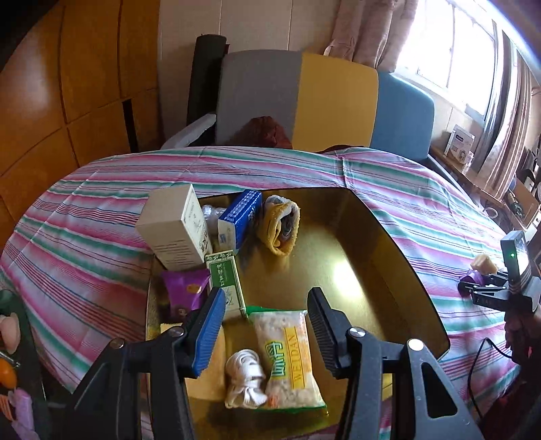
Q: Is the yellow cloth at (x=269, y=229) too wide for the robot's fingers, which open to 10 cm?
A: Nope
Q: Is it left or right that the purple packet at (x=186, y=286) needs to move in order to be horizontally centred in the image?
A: Right
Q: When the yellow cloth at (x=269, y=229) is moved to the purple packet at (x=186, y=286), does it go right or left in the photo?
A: Left
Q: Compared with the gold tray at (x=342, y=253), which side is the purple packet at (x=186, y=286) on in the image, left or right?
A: Left
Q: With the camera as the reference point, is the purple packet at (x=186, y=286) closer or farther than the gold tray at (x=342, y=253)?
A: Closer
